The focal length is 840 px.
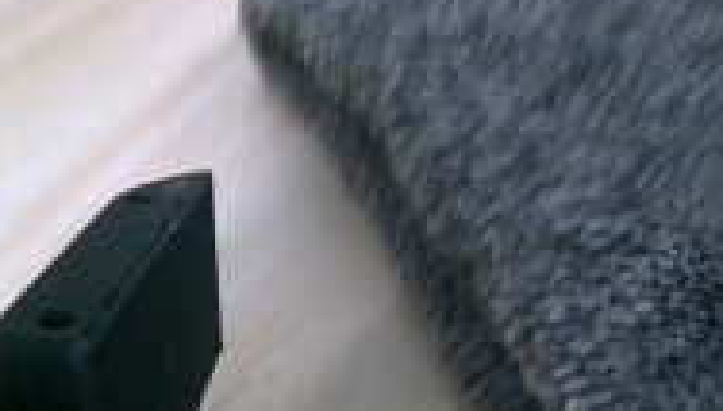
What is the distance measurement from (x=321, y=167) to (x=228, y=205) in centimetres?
1.6

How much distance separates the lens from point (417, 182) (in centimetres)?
10.6

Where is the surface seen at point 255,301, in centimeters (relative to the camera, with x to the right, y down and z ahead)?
(-1.6, 1.5, 13.1)

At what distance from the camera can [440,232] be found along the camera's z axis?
0.104 metres

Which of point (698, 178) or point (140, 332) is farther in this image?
point (698, 178)

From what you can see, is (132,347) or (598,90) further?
(598,90)

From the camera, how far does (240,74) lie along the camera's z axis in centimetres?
14.8

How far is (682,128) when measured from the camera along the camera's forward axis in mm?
117

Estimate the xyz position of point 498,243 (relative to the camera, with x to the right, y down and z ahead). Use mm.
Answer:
(17, 5, 100)

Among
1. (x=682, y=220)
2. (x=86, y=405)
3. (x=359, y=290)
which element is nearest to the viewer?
(x=86, y=405)

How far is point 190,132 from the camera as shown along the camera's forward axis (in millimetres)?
144

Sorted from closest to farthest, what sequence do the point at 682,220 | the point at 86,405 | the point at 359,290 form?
the point at 86,405 < the point at 682,220 < the point at 359,290

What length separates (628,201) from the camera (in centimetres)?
10.8

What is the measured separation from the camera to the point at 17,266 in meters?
0.136

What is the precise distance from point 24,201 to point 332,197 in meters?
0.050

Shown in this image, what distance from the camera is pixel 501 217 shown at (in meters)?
0.102

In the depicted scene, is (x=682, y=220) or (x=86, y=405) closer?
(x=86, y=405)

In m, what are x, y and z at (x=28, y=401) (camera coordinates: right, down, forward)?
(-0.027, 0.016, 0.070)

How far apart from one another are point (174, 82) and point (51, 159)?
2.4cm

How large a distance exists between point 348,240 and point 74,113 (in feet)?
0.174

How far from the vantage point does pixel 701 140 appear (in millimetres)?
116
